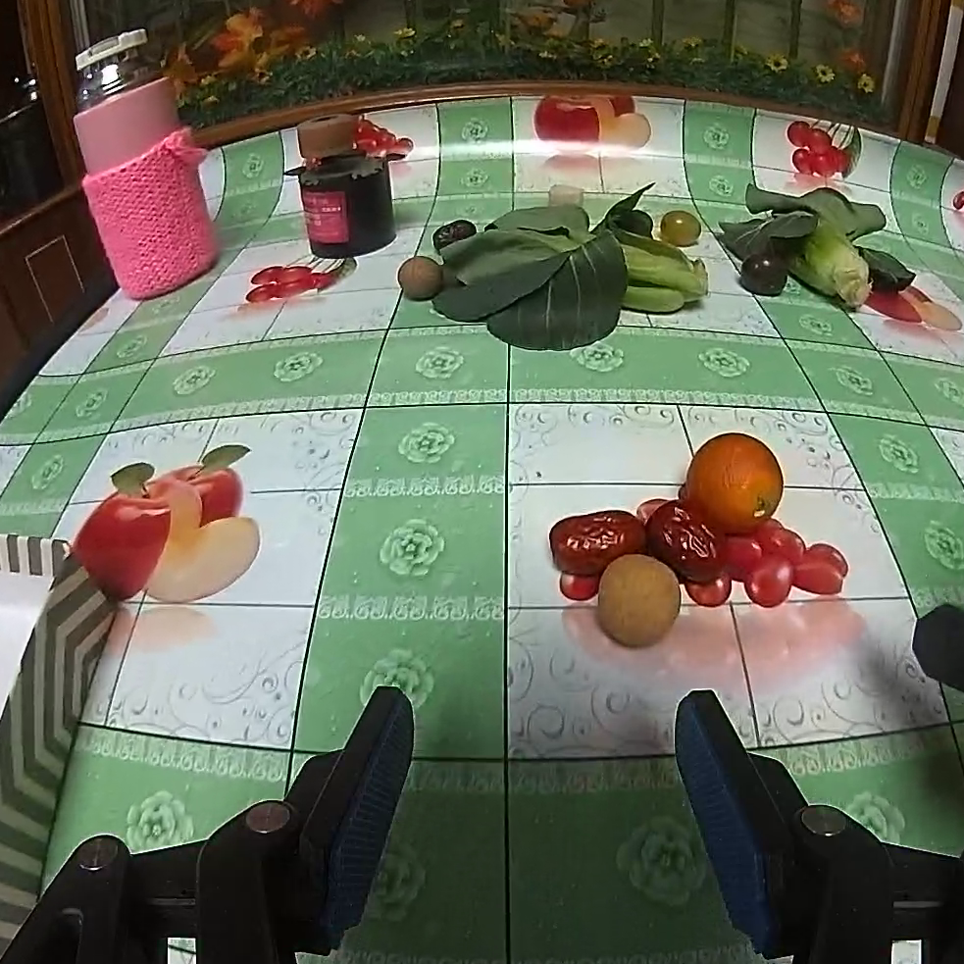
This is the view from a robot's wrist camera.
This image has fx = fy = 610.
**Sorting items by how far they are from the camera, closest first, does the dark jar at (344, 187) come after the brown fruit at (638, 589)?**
yes

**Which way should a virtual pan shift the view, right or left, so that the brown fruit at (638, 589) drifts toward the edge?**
left

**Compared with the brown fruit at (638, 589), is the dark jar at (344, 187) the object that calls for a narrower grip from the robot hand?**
no

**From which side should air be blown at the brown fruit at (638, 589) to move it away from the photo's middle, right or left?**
left

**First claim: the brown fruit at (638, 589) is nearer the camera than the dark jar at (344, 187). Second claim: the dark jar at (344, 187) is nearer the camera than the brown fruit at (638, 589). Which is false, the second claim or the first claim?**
the second claim

